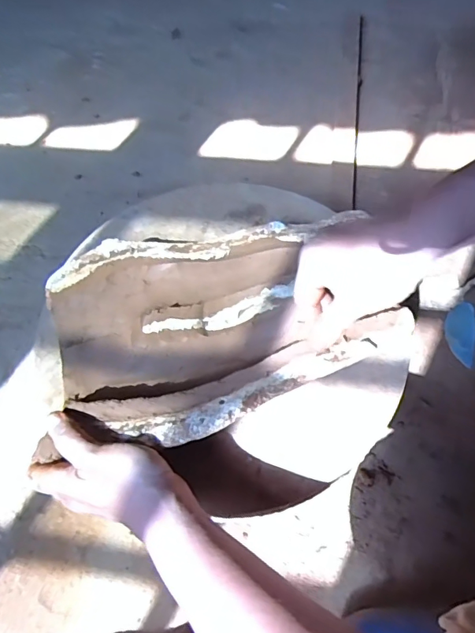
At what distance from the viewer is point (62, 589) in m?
0.626

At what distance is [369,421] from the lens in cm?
44.3

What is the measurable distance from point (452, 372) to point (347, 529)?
12.36 inches

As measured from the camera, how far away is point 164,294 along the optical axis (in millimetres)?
480

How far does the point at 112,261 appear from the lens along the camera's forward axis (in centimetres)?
48.4

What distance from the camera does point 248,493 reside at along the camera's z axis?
0.414 metres

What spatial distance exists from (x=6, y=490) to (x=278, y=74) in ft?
3.645

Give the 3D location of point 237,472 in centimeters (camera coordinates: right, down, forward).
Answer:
(0.0, 14.3, 41.8)

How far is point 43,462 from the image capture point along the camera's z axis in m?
0.388

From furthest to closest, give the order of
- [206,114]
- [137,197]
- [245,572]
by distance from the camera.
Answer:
1. [206,114]
2. [137,197]
3. [245,572]

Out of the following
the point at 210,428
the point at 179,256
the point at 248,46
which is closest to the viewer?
the point at 210,428

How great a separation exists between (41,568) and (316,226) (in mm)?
597

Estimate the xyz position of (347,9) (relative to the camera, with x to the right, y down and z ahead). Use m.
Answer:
(0.308, -0.858, 1.274)

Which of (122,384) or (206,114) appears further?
(206,114)

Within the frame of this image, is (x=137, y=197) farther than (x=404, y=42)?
No

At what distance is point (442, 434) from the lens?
70.8 cm

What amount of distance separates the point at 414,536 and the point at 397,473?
8.5 centimetres

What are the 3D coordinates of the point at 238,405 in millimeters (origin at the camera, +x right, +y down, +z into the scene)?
(1, 76, 389)

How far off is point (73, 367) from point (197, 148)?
752 mm

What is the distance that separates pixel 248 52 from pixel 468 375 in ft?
3.258

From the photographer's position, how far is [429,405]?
735 millimetres

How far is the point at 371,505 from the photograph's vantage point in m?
0.657
